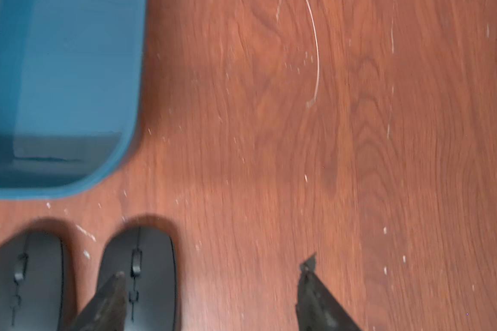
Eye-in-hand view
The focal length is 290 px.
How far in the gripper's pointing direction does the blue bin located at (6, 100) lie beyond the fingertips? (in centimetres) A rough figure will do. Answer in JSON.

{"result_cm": 16}

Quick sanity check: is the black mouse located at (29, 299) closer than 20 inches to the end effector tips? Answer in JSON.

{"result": true}

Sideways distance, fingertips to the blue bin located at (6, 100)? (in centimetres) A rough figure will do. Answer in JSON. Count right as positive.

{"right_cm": -18}

